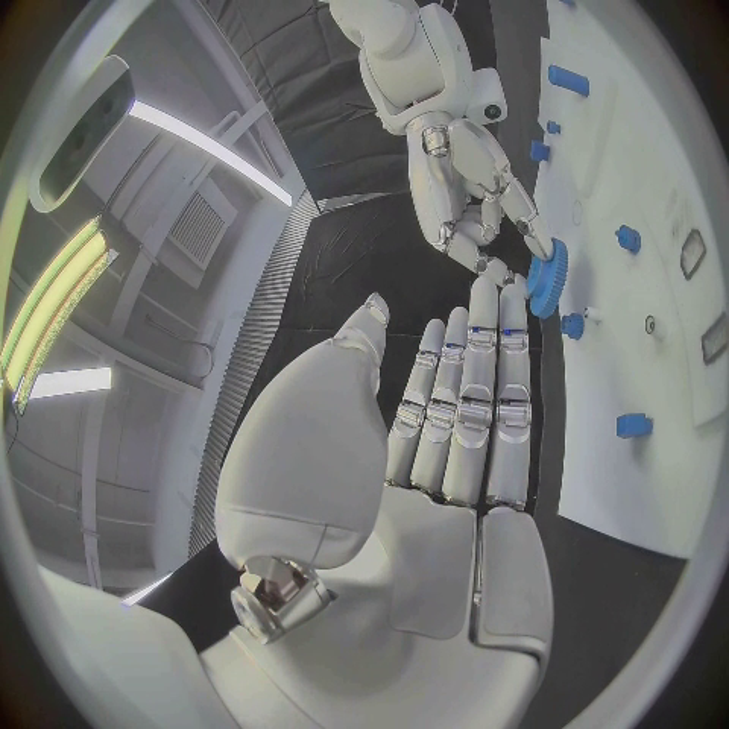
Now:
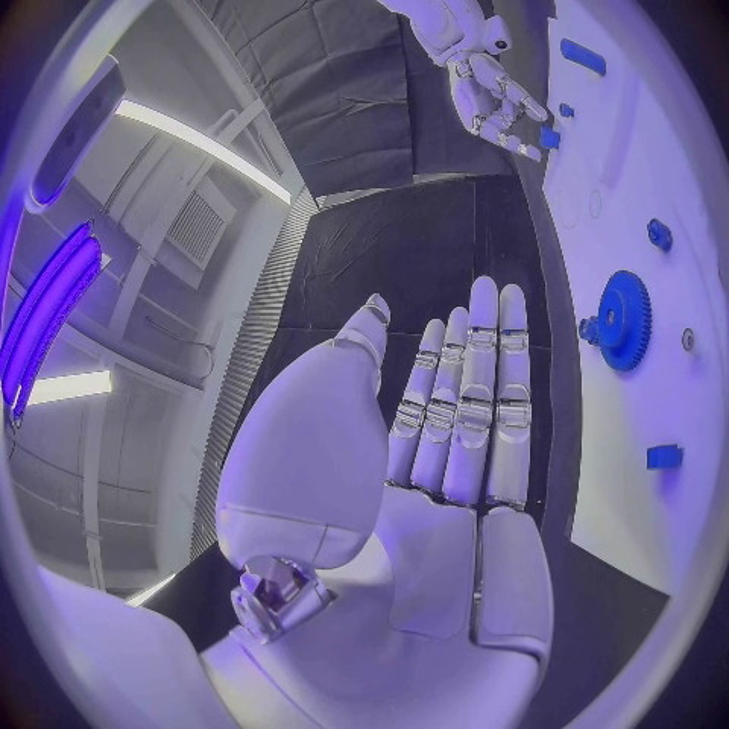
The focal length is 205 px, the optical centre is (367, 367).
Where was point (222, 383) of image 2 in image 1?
[222, 382]
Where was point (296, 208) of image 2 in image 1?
[297, 211]
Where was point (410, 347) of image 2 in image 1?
[410, 347]
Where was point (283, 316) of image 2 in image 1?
[283, 317]
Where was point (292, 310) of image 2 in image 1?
[292, 311]
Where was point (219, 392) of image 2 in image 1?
[219, 391]
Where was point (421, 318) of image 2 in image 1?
[421, 318]
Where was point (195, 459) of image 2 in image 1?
[194, 458]
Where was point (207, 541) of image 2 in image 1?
[205, 540]
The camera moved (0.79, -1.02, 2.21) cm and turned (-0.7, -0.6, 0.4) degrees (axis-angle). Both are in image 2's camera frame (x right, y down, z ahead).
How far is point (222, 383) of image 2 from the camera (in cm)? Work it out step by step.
In image 1: (222, 382)
Lens distortion: too large to triangulate
Depth by eye ≈ 138.4 cm
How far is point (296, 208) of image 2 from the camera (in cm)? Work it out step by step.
In image 1: (297, 211)
Lens distortion: too large to triangulate
Depth by eye ≈ 163.8 cm
